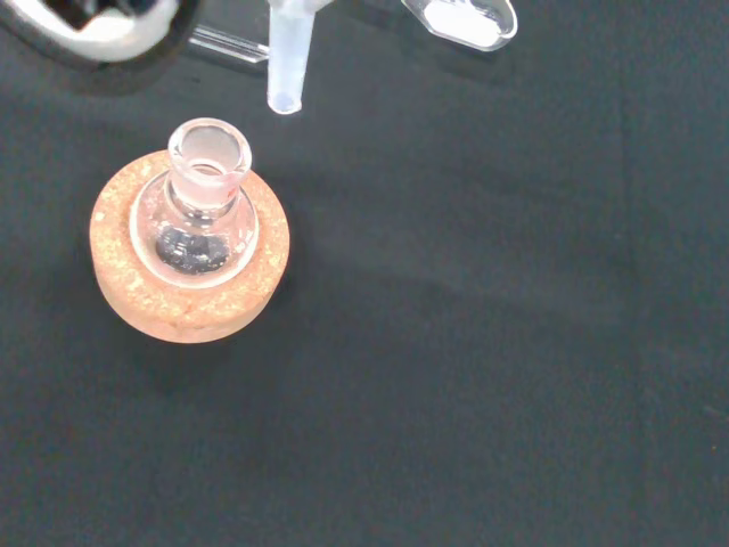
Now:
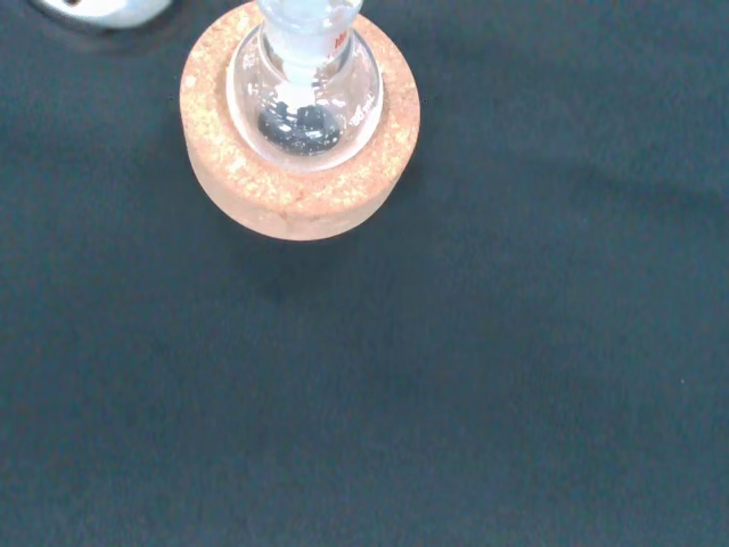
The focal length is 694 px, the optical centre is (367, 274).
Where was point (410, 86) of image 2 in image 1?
[282, 221]
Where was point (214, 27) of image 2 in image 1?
[121, 173]
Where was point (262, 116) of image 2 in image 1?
[158, 245]
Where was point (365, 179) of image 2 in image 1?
[242, 295]
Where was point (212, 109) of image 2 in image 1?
[116, 239]
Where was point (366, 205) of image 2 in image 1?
[243, 316]
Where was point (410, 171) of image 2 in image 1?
[285, 285]
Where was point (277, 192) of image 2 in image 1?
[168, 306]
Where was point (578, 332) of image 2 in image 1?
[420, 417]
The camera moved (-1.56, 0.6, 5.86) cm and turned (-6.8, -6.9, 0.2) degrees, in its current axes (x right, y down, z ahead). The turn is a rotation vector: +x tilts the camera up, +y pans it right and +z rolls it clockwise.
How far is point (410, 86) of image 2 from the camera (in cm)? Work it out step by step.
In image 1: (282, 221)
Lens distortion: small
Without the rotation = (282, 221) rotated by (6.8, 6.9, -0.2) degrees = (365, 138)
Parallax in y = 138 - 86 = 52 px
Pixels from centre = 138 - 274 = -136 px
Depth = (focal length * move down - pixels from centre * move ahead) / parallax = (694 * 0.6 - (-136) * 5.86) / 52 = (416.4 - (-796.96)) / 52 = 1213.36 / 52 = 23.3 cm
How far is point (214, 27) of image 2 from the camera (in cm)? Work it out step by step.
In image 1: (121, 173)
Lens distortion: small
Without the rotation = (121, 173) rotated by (6.8, 6.9, -0.2) degrees = (207, 93)
Parallax in y = 93 - 27 = 66 px
Pixels from centre = 93 - 274 = -181 px
Depth = (focal length * move down - pixels from centre * move ahead) / parallax = (694 * 0.6 - (-181) * 5.86) / 66 = (416.4 - (-1060.66)) / 66 = 1477.06 / 66 = 22.4 cm
